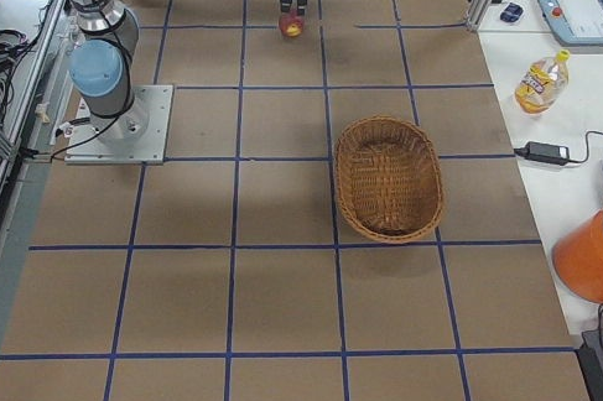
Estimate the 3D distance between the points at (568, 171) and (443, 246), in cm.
48.9
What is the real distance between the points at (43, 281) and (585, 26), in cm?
173.8
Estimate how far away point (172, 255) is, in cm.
105.5
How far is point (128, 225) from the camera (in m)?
1.09
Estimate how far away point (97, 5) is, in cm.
102.1
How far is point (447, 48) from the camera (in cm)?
137.4
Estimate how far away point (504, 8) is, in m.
1.56
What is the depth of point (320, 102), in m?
1.28
